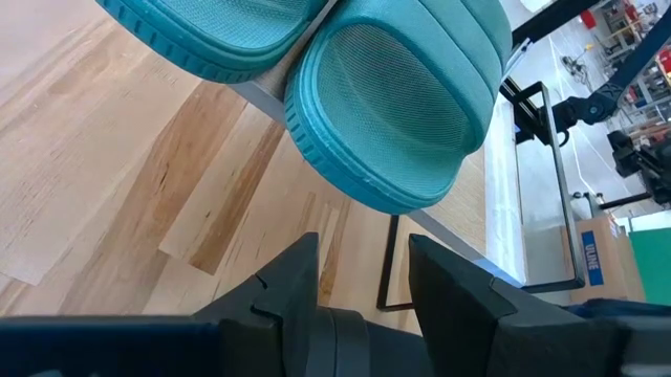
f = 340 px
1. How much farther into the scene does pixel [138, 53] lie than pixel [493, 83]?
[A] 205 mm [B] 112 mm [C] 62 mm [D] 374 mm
[B]
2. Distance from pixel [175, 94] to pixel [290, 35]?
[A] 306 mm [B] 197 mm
[B]
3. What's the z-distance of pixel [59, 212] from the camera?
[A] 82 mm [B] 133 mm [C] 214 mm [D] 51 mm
[C]
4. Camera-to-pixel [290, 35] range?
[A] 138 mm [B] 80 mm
[A]
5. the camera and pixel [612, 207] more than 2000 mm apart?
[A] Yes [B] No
[A]
